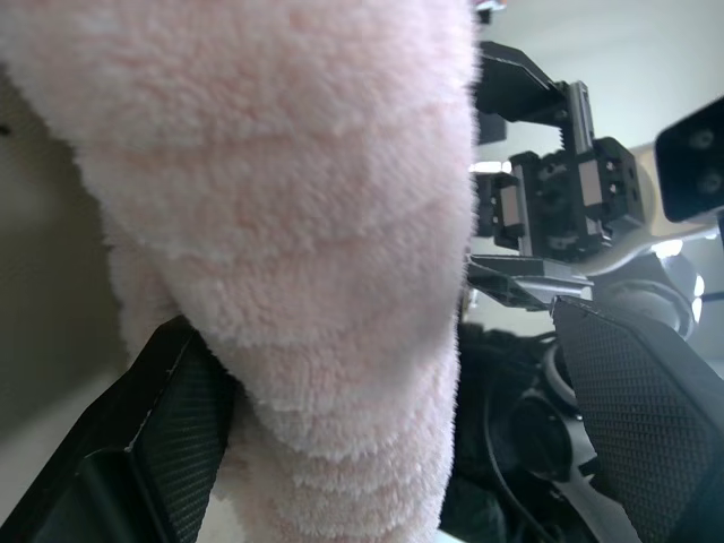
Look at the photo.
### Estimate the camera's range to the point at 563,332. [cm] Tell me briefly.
The depth of the point at 563,332 is 9.0 centimetres.

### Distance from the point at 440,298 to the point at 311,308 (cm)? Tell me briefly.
From the point at 311,308 to the point at 440,298 it is 2.3 centimetres.

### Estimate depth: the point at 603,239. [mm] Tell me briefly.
Measured from the camera, the point at 603,239 is 183 millimetres away.

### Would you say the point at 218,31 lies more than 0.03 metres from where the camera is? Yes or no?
Yes

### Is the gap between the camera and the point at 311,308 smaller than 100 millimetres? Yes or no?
Yes

